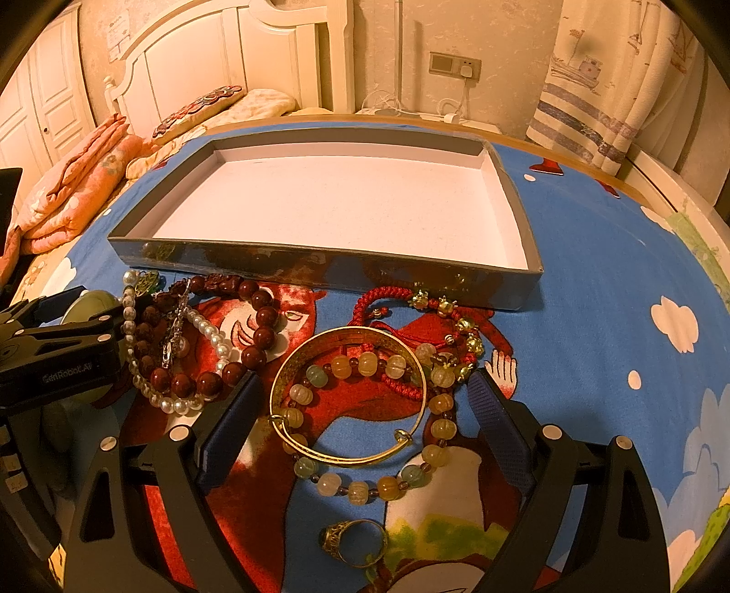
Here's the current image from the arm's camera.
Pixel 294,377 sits 11.6 centimeters from the camera.
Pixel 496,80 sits 66.5 centimeters from the camera.
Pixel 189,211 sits 20.4 centimeters from the camera.
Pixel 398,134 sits 22.6 centimeters from the camera.
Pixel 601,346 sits 12.2 centimeters from the camera.
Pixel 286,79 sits 78.8 centimeters from the camera.
